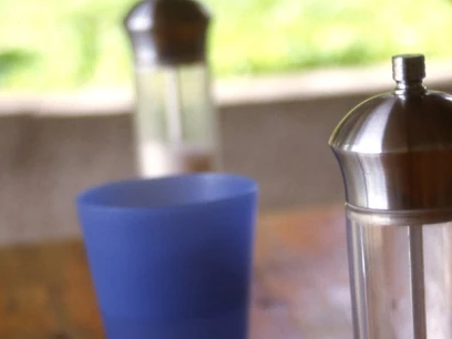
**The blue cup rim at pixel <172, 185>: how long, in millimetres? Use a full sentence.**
Along its longest axis, the blue cup rim at pixel <172, 185> measures 87 mm.

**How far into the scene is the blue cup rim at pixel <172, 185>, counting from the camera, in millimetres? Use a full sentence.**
The blue cup rim at pixel <172, 185> appears at a camera distance of 937 mm.

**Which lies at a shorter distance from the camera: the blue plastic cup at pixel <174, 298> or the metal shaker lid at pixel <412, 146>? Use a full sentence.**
Out of the blue plastic cup at pixel <174, 298> and the metal shaker lid at pixel <412, 146>, closest to the camera is the metal shaker lid.

